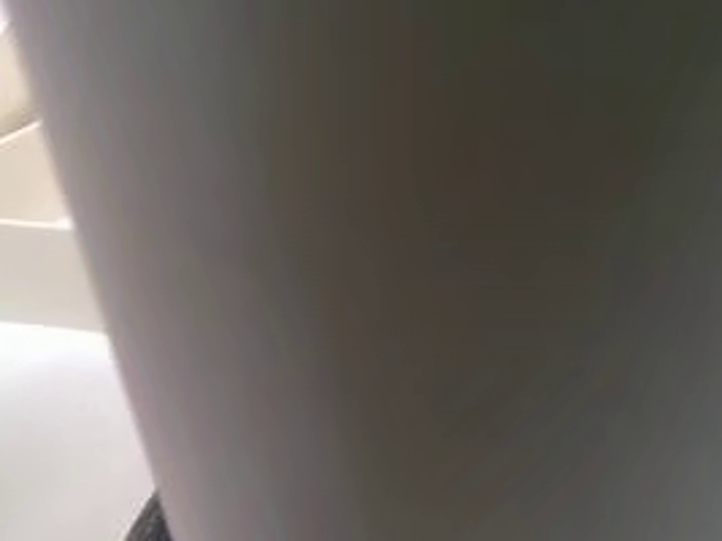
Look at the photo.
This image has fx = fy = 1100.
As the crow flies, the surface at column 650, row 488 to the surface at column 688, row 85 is 0.7 inches.
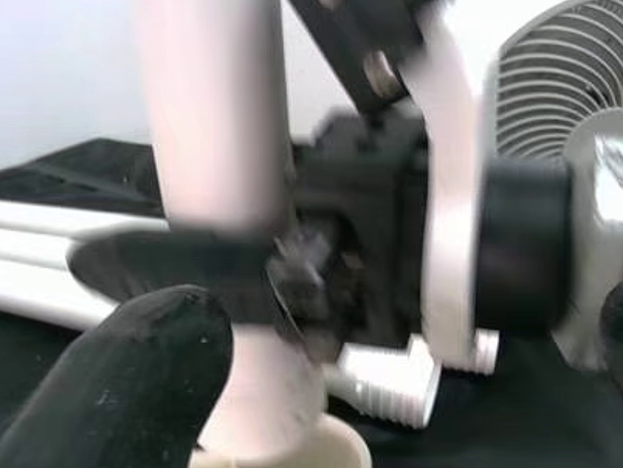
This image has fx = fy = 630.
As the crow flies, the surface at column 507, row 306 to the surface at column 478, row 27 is 2.4 inches.
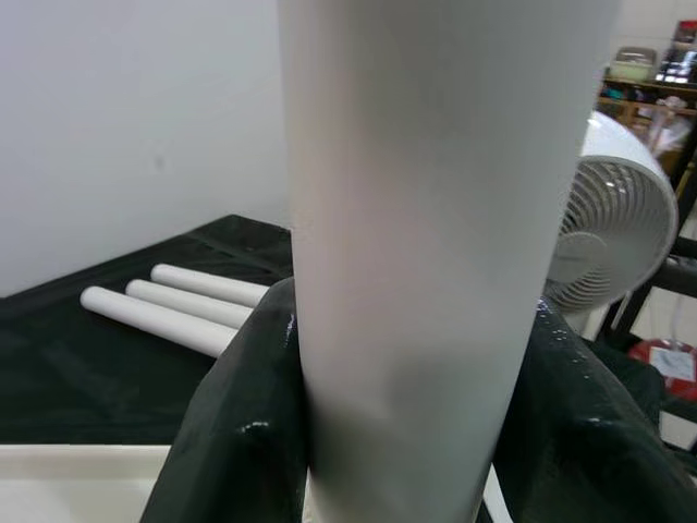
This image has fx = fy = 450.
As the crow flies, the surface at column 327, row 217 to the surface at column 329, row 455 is 1.4 inches.
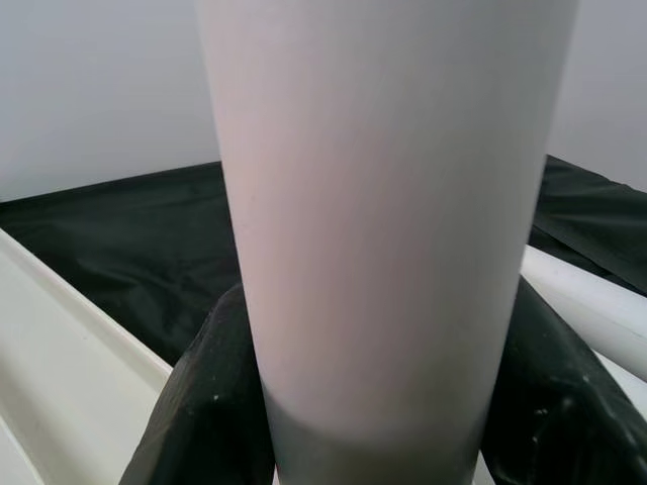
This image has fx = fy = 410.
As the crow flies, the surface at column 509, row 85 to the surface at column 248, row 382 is 2.0 inches.
